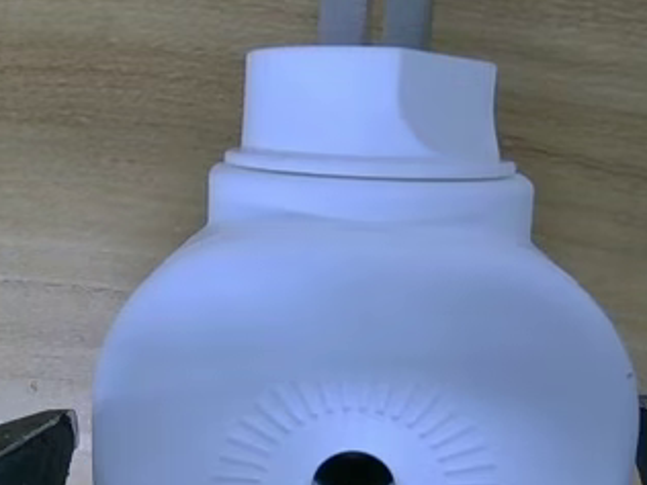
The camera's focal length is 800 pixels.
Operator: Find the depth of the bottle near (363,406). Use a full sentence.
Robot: The estimated depth of the bottle near (363,406) from the camera is 7.9cm.
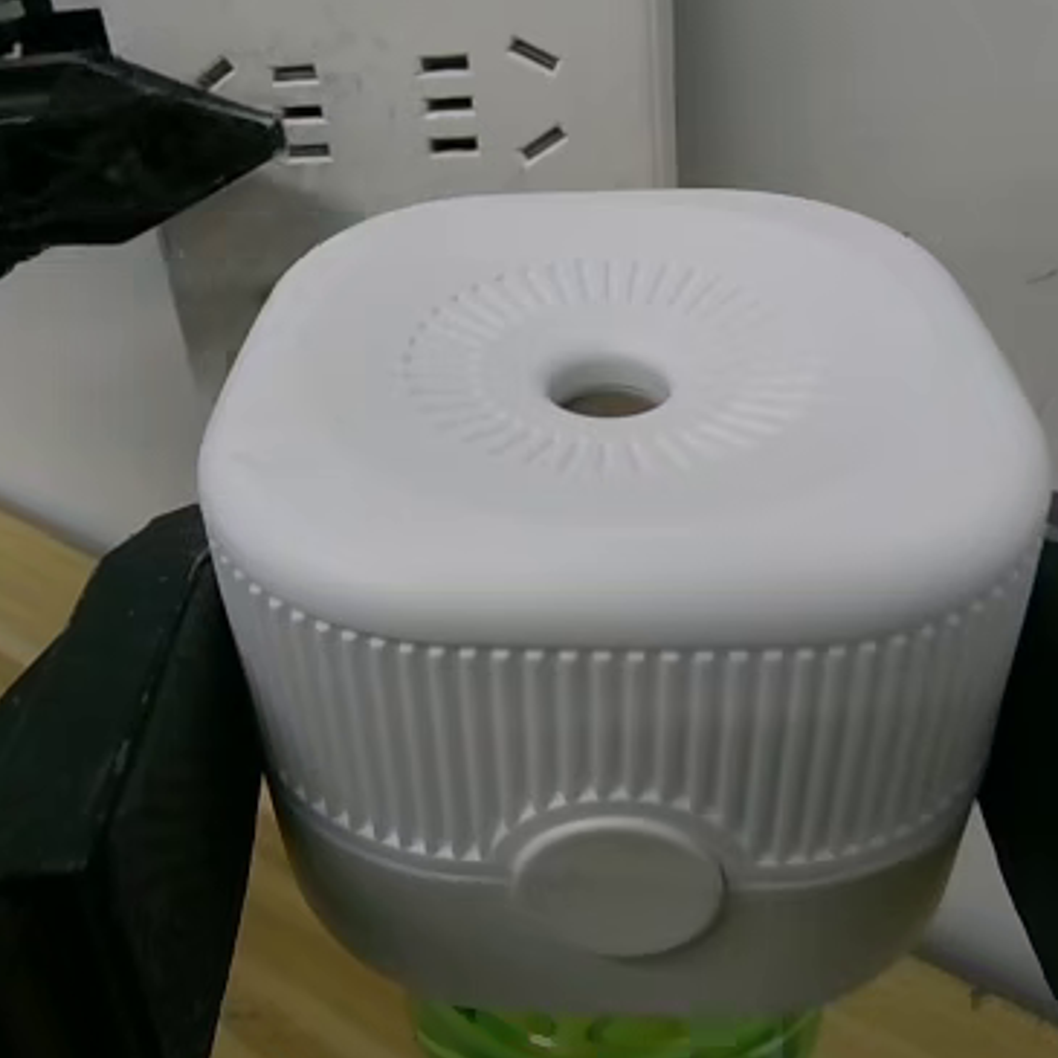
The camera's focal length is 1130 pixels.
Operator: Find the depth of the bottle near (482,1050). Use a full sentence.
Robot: The estimated depth of the bottle near (482,1050) from the camera is 9.4cm.
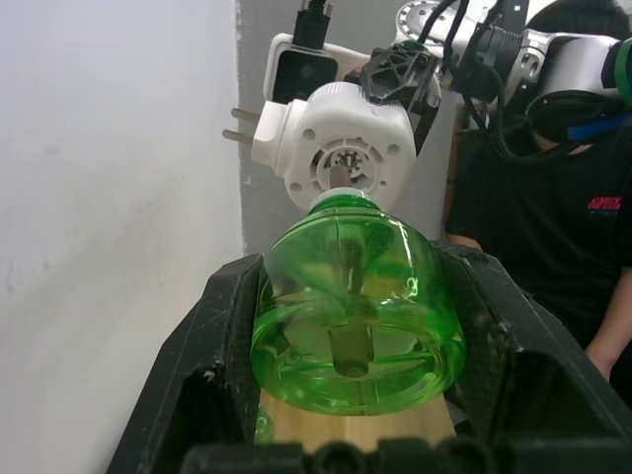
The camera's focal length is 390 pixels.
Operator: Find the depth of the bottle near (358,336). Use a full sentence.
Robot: The estimated depth of the bottle near (358,336) from the camera is 7.6cm.
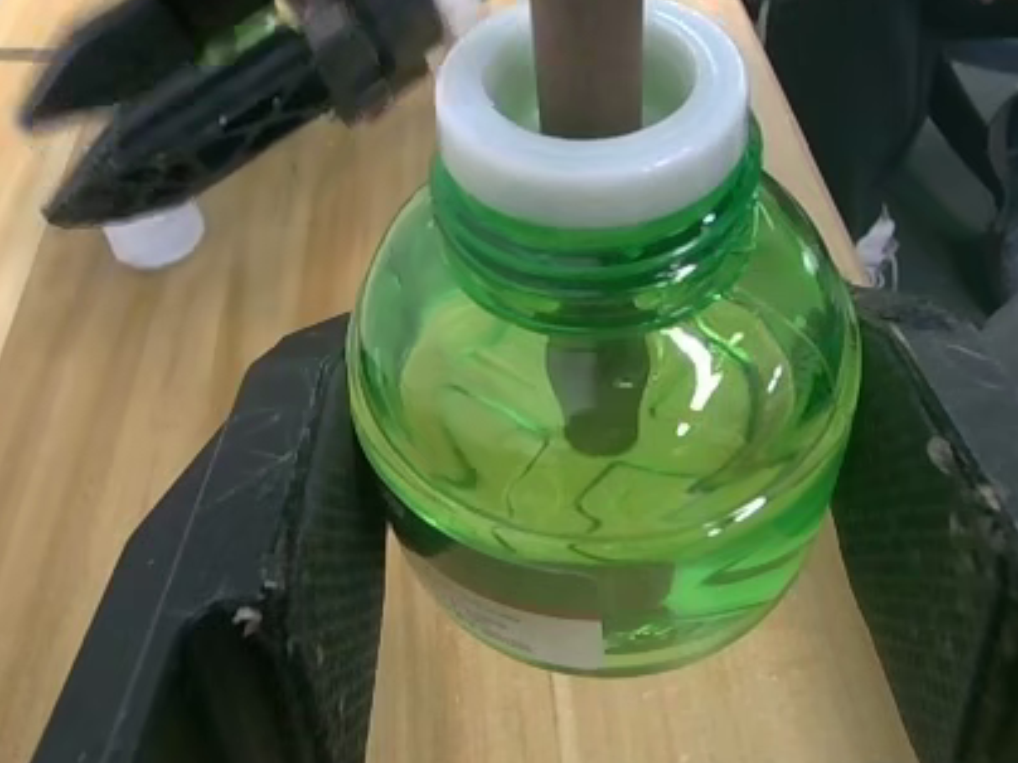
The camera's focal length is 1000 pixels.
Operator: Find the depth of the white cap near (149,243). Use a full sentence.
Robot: The estimated depth of the white cap near (149,243) from the camera is 27.5cm.
